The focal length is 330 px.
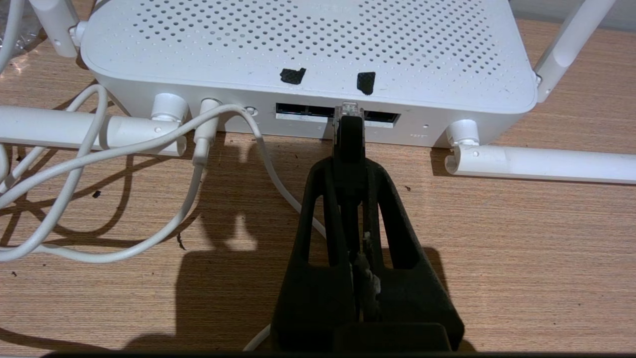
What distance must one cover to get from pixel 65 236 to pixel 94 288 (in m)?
0.026

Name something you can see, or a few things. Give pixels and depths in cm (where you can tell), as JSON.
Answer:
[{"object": "router", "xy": [298, 44], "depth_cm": 14.1}, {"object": "ethernet cable", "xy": [350, 109]}]

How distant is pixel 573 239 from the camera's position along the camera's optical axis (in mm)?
159

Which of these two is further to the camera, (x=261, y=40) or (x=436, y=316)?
(x=261, y=40)

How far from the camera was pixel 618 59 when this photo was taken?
0.224 metres

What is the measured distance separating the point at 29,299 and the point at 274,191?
3.99 inches

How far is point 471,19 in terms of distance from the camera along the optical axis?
0.161 m

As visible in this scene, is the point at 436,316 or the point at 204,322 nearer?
the point at 436,316

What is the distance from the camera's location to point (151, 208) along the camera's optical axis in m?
0.140

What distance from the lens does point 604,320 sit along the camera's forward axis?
5.72 inches

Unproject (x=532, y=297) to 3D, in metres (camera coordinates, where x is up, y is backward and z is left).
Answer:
(-0.053, -0.145, -0.097)

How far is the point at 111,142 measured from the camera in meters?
0.125

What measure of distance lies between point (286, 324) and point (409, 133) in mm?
115

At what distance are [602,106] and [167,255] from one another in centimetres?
26.1

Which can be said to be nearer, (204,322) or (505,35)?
(204,322)

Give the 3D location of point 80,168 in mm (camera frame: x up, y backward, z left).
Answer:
(3, -106, 78)

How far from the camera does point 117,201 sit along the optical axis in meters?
0.140

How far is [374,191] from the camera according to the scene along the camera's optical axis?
103mm
